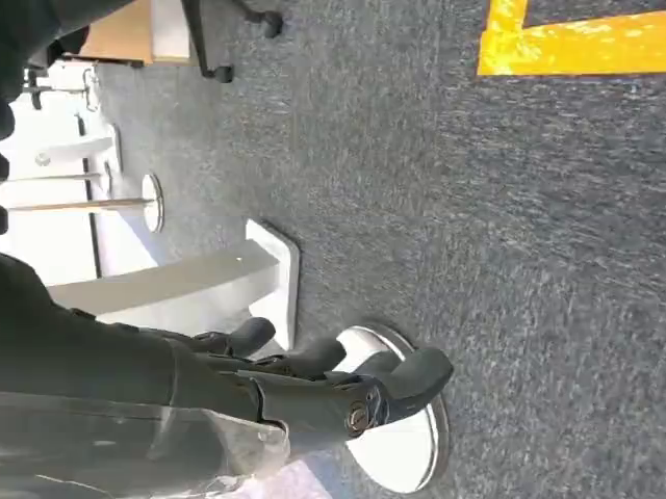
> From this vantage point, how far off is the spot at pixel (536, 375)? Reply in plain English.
I'd estimate 66.4 cm.
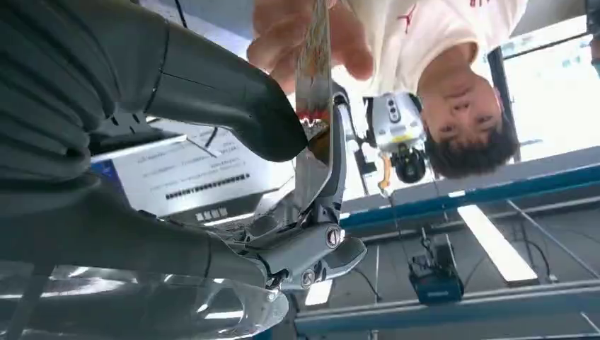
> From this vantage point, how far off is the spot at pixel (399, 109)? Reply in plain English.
I'd estimate 180.2 cm.
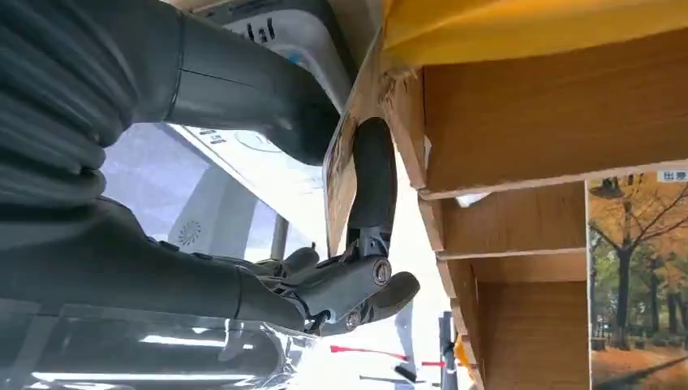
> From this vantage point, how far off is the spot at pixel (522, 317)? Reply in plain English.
I'd estimate 17.7 cm.
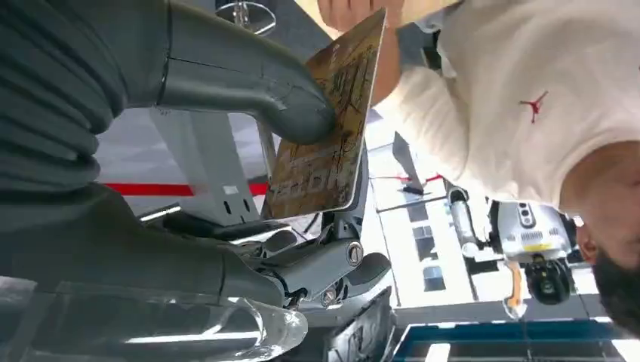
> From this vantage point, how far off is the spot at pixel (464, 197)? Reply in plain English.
I'd estimate 176.3 cm.
